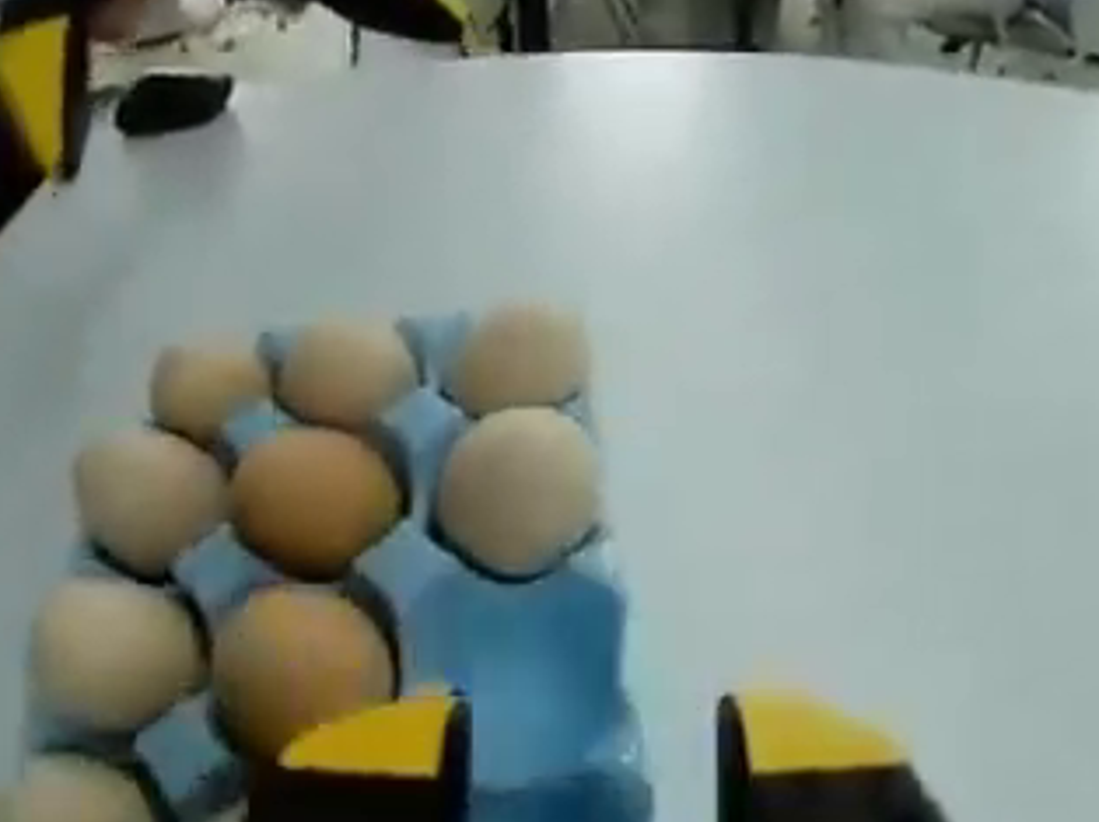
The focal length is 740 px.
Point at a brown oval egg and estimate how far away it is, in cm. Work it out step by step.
Position in the image: (519, 491)
Opposite edges: (516, 411), (516, 575)
Size in pixels = 575 − 411 = 164 px
Physical size ≈ 3.8 cm
Depth = focal length × physical size / size in pixels = 740 × 3.8 / 164 = 17.1 cm
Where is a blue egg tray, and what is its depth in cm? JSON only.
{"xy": [463, 620], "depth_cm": 15.4}
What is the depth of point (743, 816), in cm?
7.2
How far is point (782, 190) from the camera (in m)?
0.363
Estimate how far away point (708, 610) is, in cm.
18.9
